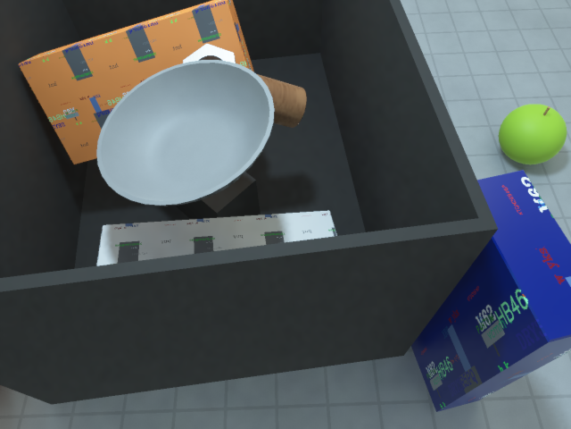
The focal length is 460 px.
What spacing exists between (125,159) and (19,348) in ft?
0.437

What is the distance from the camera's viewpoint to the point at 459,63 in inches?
23.19

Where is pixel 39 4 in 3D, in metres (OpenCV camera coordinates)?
(-0.235, -0.200, 0.439)

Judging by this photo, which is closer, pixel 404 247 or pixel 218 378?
pixel 404 247

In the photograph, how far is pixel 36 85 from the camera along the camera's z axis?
0.382 m

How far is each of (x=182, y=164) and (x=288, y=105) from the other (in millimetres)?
105

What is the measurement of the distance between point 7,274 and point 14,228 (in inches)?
1.47

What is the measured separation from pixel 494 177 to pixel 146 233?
254 mm

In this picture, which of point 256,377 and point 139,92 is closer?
point 139,92

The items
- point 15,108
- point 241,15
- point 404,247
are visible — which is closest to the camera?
point 404,247

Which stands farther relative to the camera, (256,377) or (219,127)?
(256,377)

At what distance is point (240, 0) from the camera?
52.4cm

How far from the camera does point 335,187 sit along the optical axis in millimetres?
489

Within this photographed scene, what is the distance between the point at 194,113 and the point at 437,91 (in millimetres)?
175

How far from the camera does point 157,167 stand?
1.062 ft

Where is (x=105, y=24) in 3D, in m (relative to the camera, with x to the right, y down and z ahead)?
(-0.206, -0.217, 0.528)

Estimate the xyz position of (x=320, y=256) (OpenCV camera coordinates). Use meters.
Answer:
(0.016, 0.019, 0.211)

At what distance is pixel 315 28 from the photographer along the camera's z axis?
568mm

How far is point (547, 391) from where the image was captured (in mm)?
381

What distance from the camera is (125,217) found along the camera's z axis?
0.475 metres

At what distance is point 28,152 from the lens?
0.382 m

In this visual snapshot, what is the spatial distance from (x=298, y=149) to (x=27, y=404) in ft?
1.154

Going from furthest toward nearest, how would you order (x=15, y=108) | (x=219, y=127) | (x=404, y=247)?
(x=15, y=108) > (x=219, y=127) > (x=404, y=247)
